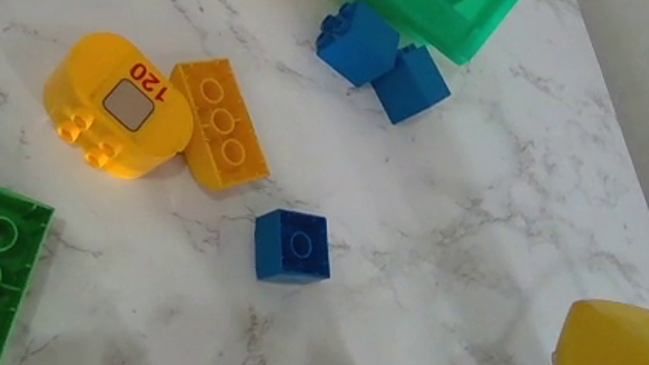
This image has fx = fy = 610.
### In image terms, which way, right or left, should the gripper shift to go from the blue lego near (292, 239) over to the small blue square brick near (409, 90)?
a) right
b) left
a) right

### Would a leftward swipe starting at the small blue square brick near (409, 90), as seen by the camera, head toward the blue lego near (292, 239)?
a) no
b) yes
b) yes

